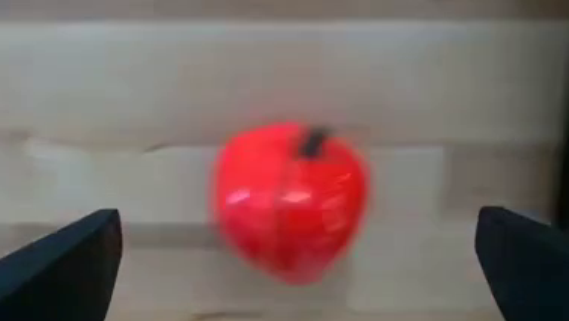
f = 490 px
So how far is pixel (443,149) from the dark stem seen at (313,142), in inches?
Answer:
2.8
please estimate depth for the dark stem seen at (313,142)
I need it in inches.
Answer:
6.9
Judging from the image, how far is pixel (512,24) from pixel (139,312), in inches?
Answer:
8.3
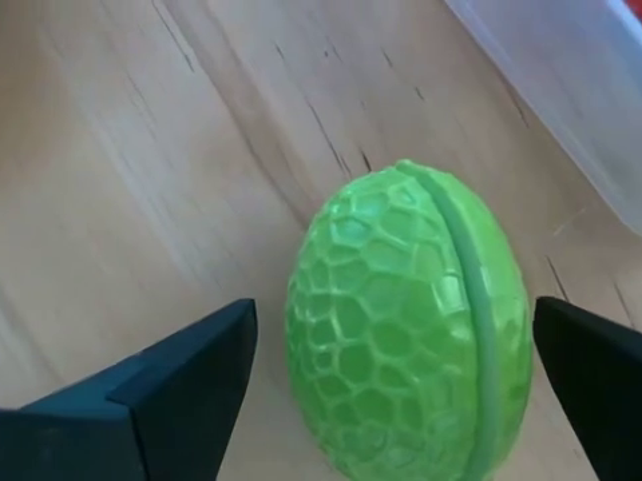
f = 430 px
So how far is the green textured fruit seen at (412,321) from pixel (169,265), in inches?
Answer:
2.9
please estimate depth for the green textured fruit seen at (412,321)
I need it in inches.
Answer:
2.8
Judging from the image, how far is pixel (323,420) from pixel (475,226), in inches?
Answer:
1.8
